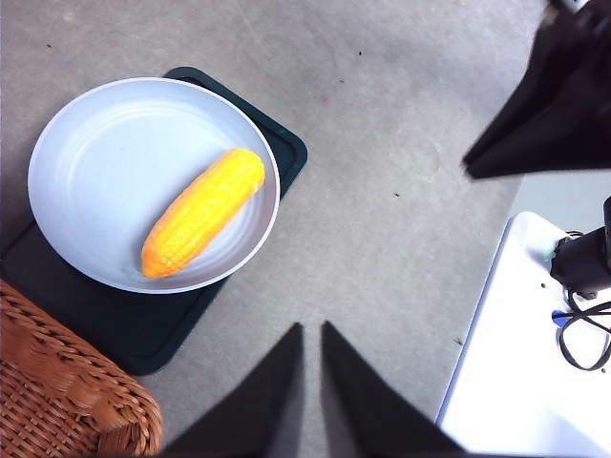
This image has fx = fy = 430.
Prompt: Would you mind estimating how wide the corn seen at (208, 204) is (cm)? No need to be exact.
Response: 4 cm

